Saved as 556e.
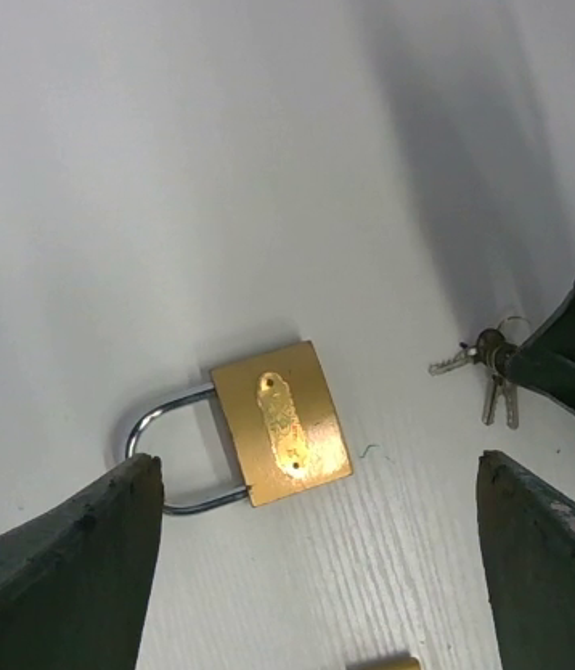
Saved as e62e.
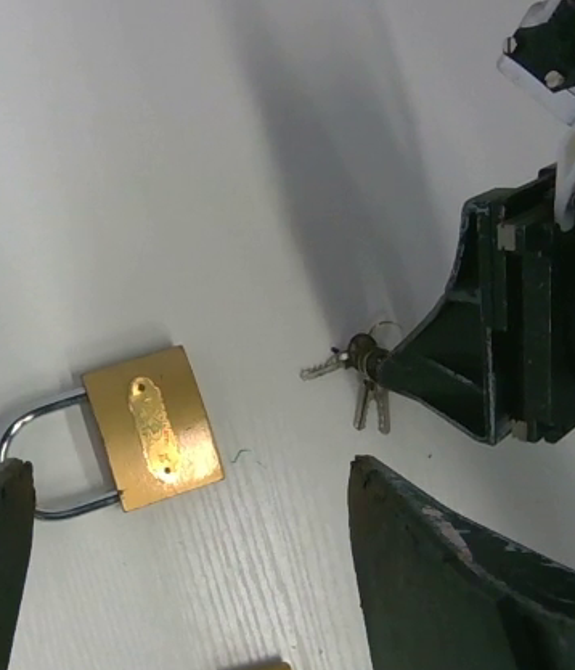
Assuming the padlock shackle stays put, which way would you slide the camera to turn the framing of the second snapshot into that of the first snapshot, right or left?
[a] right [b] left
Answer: b
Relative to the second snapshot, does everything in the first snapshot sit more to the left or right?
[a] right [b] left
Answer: a
